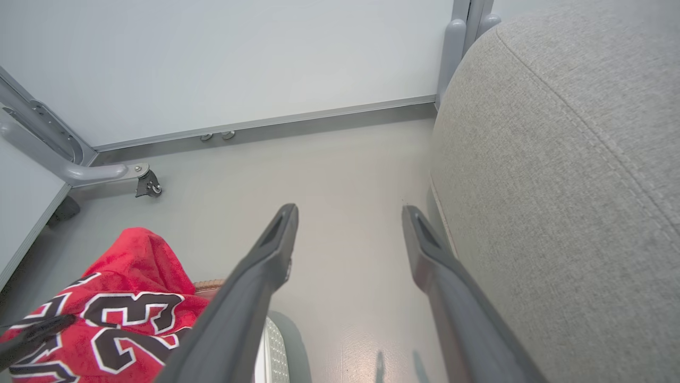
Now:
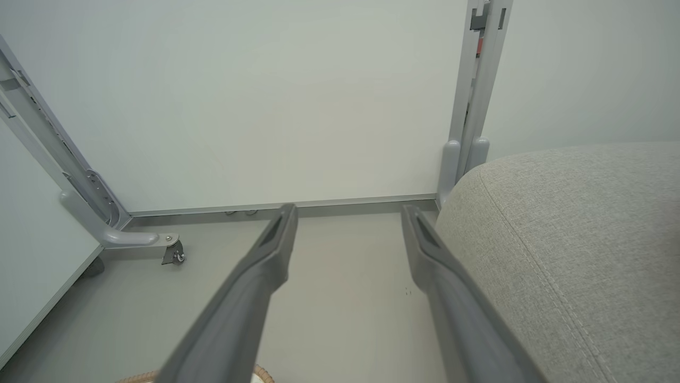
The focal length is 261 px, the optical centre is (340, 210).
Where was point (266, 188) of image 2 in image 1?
[238, 102]
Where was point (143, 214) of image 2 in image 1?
[109, 147]
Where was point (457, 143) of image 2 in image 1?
[462, 23]
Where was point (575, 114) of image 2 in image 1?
out of view
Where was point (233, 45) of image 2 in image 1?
out of view
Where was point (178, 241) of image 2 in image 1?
[150, 171]
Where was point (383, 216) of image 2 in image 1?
[377, 130]
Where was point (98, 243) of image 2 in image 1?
[63, 182]
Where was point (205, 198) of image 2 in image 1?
[171, 121]
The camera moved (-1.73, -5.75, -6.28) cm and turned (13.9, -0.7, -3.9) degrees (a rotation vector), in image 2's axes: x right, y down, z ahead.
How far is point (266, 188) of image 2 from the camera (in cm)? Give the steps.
In image 1: (238, 102)
Lens distortion: small
Corrected for the turn = (238, 102) rotated by (-13.9, 0.7, 3.9) degrees = (253, 165)
Shift in y = 165 − 188 = -23 px
Pixels from centre = 165 − 210 = -45 px
Depth = (focal length × move down − pixels from centre × move ahead) / shift = (261 × (-5.75) − (-45) × (-6.28)) / (-23) = (-1500.75 − 282.6) / (-23) = -1783.35 / (-23) = 77.5 cm
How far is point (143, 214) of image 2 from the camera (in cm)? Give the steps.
In image 1: (109, 147)
Lens distortion: too large to triangulate
Depth by eye ≈ 84.9 cm
